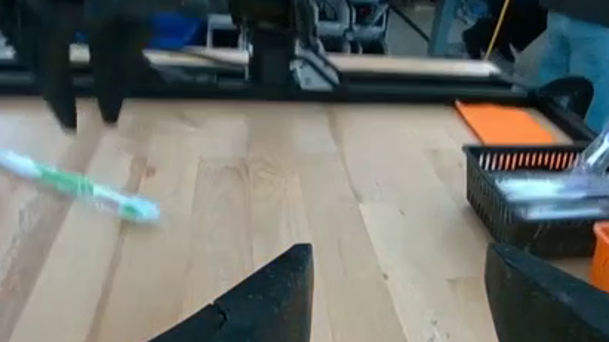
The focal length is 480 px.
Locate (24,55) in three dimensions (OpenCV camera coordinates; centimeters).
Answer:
(-16.8, -7.0, 30.6)

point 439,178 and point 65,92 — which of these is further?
point 439,178

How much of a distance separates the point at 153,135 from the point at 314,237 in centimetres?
22.0

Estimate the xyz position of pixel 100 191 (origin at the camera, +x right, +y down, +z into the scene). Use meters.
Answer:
(-0.165, 0.017, 0.407)

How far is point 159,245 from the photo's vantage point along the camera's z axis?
366mm

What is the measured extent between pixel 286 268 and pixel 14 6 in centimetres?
26.4

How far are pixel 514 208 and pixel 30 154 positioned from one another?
0.424 m

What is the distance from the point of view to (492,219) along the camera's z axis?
38.5 centimetres

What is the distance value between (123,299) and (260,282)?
0.877ft

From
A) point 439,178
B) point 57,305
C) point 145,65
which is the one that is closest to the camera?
point 57,305

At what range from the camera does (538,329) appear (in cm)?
7.7

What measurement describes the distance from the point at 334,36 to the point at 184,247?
1.914m

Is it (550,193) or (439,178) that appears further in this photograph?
(439,178)

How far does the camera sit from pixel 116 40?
33.0 centimetres

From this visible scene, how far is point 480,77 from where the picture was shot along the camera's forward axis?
67.7 centimetres

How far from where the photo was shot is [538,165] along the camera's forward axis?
1.414 ft

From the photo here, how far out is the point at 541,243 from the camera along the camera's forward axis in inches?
13.96

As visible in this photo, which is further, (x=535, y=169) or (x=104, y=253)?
(x=535, y=169)

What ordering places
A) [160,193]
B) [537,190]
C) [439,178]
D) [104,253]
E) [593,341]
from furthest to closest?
1. [439,178]
2. [160,193]
3. [537,190]
4. [104,253]
5. [593,341]

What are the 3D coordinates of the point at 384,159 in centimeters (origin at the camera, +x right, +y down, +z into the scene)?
(8.4, -1.2, 49.4)

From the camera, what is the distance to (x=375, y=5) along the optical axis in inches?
82.05

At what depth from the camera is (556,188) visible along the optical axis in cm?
38.5

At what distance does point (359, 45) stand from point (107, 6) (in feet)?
6.465
